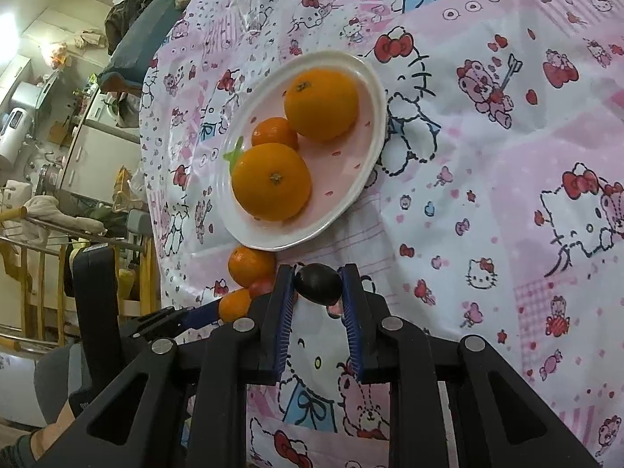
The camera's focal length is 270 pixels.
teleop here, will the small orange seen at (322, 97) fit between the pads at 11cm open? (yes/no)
yes
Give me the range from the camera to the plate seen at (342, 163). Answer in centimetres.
22.2cm
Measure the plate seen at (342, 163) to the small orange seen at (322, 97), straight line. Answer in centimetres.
5.6cm
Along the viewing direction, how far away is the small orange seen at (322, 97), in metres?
0.196m
